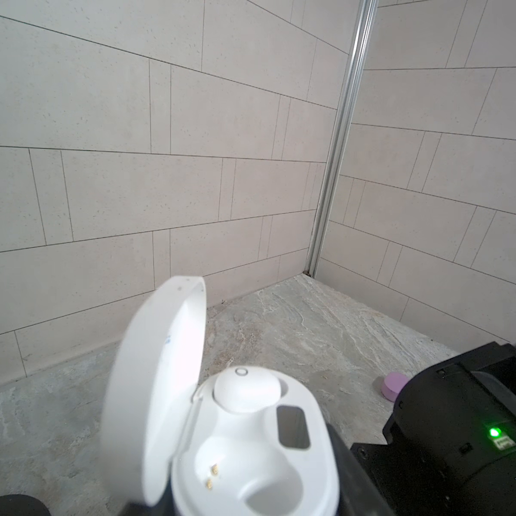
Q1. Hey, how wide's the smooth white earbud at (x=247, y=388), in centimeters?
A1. 1.4 cm.

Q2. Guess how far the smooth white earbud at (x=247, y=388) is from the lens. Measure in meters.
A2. 0.084 m.

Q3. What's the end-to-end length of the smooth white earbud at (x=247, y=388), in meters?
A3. 0.020 m.

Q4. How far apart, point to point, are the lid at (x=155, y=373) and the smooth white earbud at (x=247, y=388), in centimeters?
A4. 2.9 cm.

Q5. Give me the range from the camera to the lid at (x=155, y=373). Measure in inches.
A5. 2.6 in.

